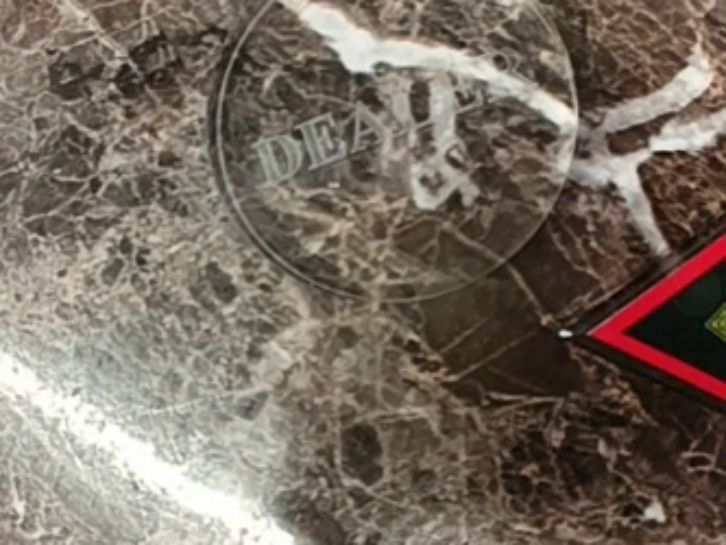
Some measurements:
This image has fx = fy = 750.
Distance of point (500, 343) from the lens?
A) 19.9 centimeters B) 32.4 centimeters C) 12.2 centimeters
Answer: C)
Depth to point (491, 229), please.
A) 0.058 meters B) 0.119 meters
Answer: B)
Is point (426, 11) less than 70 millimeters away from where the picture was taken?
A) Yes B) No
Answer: B)
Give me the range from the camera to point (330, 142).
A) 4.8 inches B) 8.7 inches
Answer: A)
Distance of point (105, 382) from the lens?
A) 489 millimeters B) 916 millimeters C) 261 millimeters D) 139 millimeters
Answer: D)
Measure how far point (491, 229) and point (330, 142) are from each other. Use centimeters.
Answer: 3.0 centimeters
